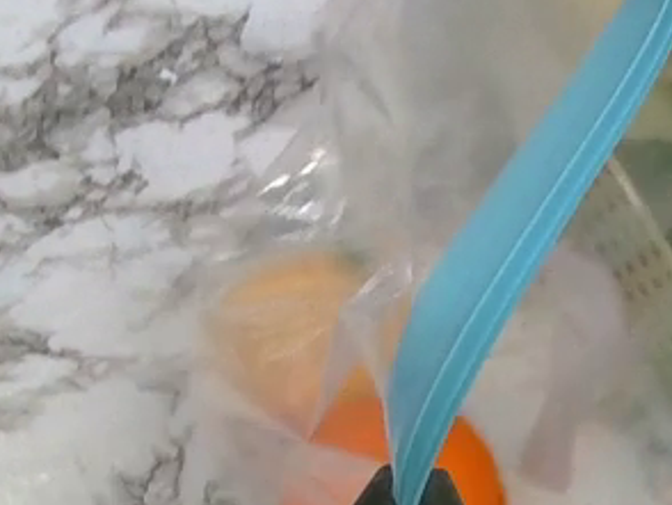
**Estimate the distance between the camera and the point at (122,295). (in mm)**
443

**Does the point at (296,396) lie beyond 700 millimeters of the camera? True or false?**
False

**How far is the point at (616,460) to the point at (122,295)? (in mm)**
265

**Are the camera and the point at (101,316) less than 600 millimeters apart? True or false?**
True

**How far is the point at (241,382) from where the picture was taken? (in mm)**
437

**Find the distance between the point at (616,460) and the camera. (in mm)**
457

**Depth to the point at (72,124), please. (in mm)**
462

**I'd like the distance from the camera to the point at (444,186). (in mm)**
470

